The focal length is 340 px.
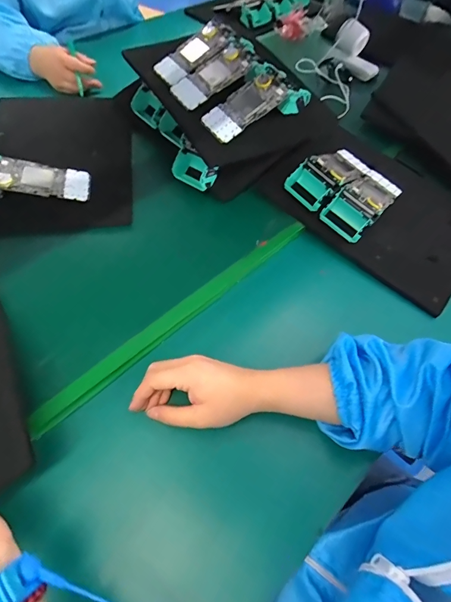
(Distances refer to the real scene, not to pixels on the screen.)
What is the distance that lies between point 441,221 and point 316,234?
233 mm

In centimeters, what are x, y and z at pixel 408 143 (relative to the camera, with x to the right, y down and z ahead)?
(34.4, -29.7, 63.3)

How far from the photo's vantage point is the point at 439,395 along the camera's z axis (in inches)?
13.85

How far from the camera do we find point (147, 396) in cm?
38.0

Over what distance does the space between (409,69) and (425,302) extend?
63.6 centimetres

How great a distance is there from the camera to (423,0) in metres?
0.99

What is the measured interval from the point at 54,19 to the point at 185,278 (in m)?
0.77

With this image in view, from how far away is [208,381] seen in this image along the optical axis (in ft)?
1.24

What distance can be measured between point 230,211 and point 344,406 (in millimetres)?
353

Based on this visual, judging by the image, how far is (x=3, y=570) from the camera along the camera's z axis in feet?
0.84

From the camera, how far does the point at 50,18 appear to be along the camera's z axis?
80.0 centimetres

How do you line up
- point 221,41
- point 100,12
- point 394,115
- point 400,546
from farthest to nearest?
point 100,12 > point 394,115 > point 221,41 > point 400,546

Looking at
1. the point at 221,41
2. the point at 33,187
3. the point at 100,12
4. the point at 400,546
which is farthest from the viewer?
the point at 100,12

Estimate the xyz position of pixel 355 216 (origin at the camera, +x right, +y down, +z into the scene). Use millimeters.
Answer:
(206, -135, 537)

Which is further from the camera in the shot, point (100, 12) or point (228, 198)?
point (100, 12)

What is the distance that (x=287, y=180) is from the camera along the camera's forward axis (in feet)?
1.81

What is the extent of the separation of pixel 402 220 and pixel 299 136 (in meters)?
0.23

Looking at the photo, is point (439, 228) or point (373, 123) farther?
point (373, 123)

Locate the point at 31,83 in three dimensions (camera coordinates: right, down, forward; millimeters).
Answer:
(-425, -479, 740)

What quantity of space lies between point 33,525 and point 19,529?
0.01 m

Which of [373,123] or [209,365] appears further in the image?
[373,123]

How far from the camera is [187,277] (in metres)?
0.56

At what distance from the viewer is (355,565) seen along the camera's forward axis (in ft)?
1.23
